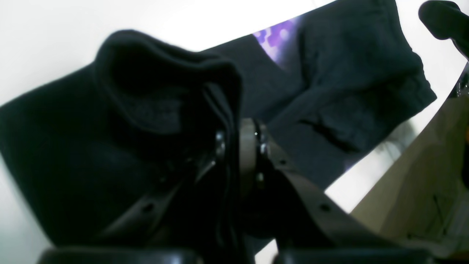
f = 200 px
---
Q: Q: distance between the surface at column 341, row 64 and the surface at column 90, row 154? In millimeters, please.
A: 274 millimeters.
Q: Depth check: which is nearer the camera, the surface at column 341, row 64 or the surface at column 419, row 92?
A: The surface at column 341, row 64.
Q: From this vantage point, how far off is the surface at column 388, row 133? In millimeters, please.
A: 269 millimeters.
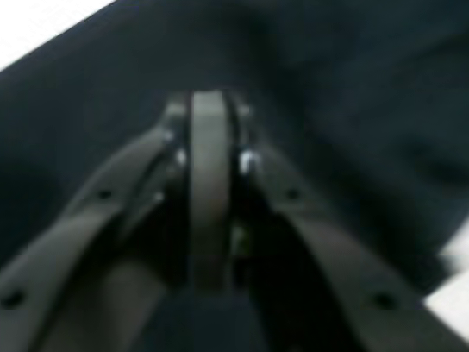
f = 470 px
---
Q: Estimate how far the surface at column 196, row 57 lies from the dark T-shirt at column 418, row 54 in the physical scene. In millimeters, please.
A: 128 millimeters.
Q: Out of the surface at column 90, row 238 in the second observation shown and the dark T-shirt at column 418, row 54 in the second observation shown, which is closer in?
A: The surface at column 90, row 238 in the second observation shown.
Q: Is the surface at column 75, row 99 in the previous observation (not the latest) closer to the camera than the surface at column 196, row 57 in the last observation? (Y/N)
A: Y.
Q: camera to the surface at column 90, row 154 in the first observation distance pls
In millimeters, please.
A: 150 millimeters.
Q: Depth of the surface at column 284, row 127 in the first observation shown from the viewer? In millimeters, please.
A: 209 millimeters.
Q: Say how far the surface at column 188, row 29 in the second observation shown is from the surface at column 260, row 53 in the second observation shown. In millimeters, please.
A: 38 millimeters.
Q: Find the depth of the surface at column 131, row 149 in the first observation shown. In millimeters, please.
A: 152 millimeters.
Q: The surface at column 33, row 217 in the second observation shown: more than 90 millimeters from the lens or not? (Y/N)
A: Y.
